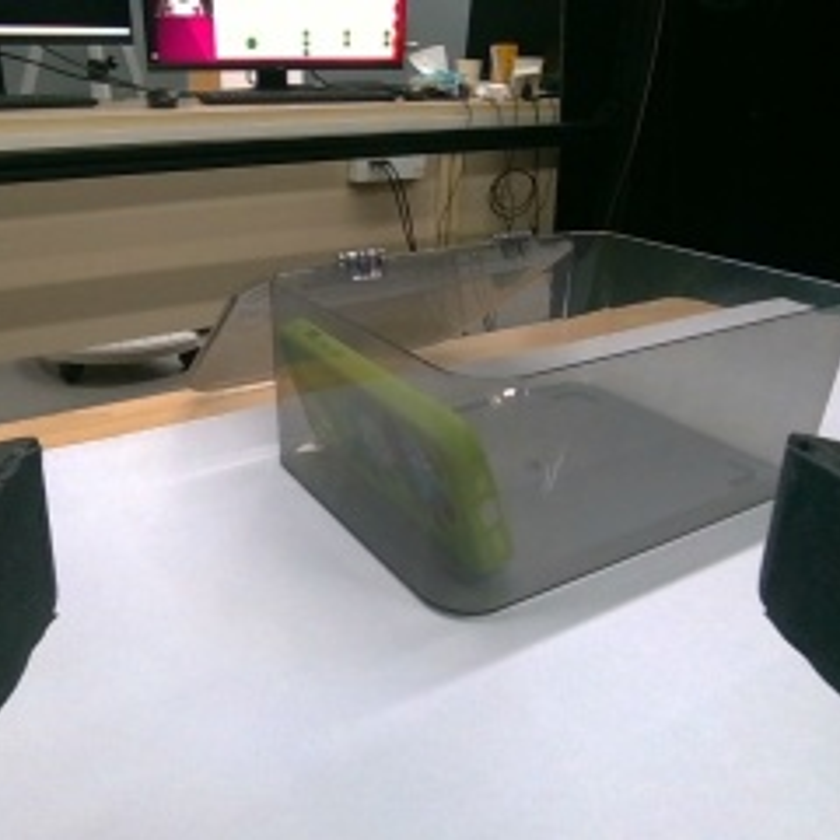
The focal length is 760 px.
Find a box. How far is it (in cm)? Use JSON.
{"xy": [649, 404], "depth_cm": 28.3}
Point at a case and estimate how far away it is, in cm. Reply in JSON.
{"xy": [404, 449], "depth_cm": 28.0}
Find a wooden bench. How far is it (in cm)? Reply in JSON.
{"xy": [106, 211], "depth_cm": 137.1}
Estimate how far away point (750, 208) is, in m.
1.508
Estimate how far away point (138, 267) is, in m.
1.443
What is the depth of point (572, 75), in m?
1.416
